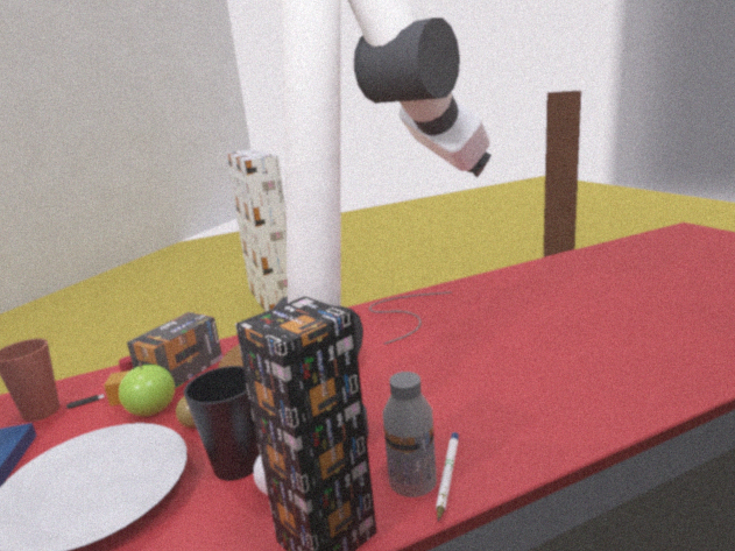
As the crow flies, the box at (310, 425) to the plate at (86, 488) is 13 inches.
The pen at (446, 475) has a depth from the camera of 21 inches.
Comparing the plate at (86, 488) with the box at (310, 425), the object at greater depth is the plate.
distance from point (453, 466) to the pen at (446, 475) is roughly 1 inch
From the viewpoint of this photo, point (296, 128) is 20 inches away.
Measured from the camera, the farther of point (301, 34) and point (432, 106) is point (432, 106).
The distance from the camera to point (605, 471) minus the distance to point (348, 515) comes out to -7 inches.
